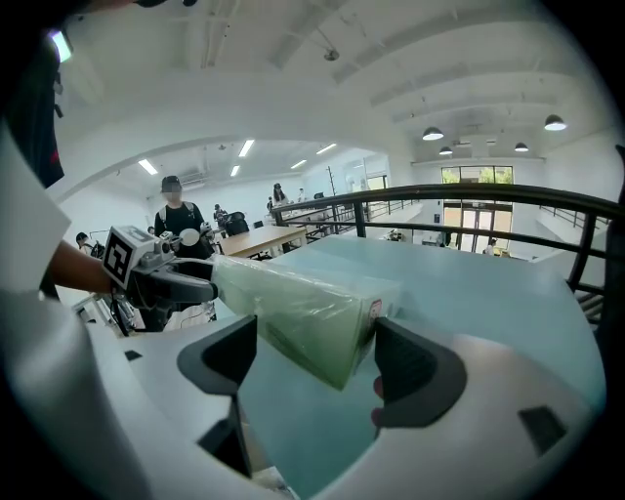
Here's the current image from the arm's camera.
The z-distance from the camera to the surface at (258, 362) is 0.247m.
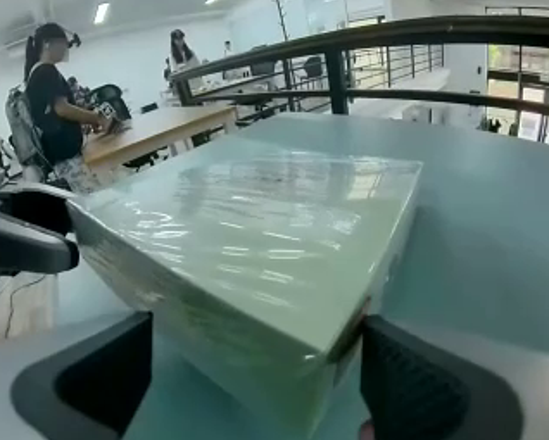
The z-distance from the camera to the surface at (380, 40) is 0.718m.
